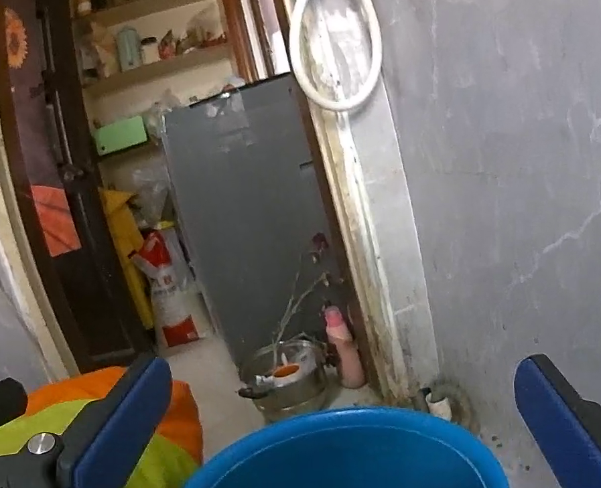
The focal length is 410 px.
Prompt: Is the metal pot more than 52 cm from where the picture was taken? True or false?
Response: True.

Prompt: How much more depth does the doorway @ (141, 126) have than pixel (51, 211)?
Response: 36.2 cm.

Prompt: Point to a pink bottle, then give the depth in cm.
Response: (346, 343), 106.9 cm

